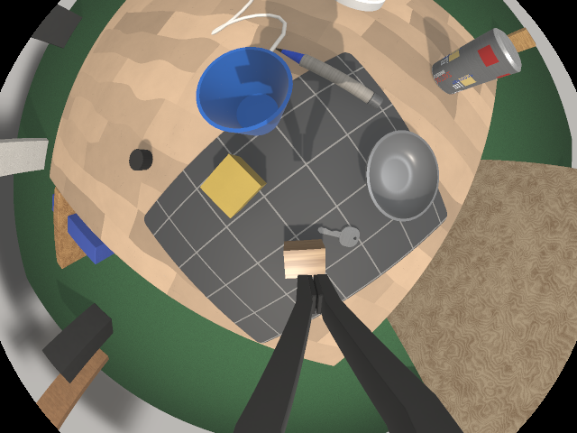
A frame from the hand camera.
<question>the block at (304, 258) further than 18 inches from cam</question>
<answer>nope</answer>
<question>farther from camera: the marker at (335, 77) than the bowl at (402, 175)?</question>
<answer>nope</answer>
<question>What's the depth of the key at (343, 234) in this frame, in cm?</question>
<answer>Looks like 22 centimeters.</answer>
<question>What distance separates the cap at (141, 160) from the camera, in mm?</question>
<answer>That's 185 millimeters.</answer>
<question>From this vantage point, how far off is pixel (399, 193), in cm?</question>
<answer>21 centimeters or so.</answer>
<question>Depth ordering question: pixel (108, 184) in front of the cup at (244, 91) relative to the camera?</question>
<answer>nope</answer>
